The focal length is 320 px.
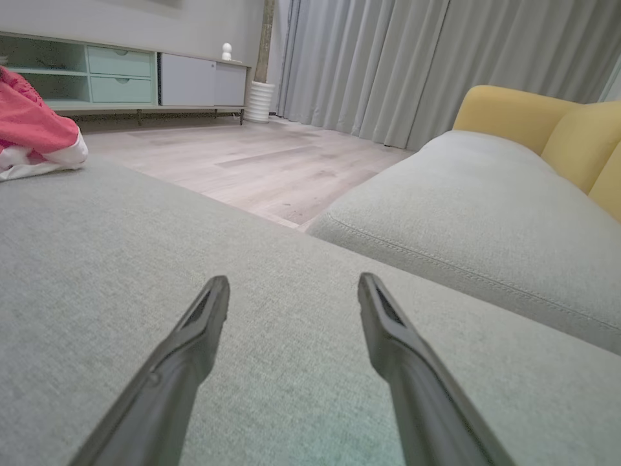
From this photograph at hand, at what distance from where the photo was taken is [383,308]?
90 millimetres

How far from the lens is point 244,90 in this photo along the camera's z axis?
2.849 m

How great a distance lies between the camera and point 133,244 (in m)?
0.211

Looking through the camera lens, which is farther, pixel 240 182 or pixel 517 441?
pixel 240 182

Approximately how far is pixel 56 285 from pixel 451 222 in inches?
17.88

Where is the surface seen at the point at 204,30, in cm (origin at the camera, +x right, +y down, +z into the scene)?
(-87.5, -166.3, 266.4)

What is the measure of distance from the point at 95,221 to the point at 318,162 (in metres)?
2.067

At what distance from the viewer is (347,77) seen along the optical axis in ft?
11.493

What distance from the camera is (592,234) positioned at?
0.540 metres

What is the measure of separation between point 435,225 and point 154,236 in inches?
14.38

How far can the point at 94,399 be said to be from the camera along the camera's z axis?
10.8cm

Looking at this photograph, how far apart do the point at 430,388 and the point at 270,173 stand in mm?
1785

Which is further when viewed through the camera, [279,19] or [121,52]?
[279,19]

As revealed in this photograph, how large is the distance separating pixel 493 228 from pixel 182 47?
282.4cm

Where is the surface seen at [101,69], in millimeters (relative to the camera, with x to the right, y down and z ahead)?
(-1171, -918, 1753)

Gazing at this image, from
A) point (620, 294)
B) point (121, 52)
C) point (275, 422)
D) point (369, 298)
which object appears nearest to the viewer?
point (369, 298)

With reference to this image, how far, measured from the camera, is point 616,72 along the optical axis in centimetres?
249.3

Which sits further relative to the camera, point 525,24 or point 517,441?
point 525,24

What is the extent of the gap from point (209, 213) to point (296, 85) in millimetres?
3825

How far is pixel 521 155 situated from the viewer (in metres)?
1.424

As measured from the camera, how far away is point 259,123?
319.5cm

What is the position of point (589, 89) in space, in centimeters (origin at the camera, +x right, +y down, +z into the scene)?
(225.4, -115.7, 271.4)

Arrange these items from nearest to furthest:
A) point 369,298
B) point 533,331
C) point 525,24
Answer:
point 369,298 → point 533,331 → point 525,24
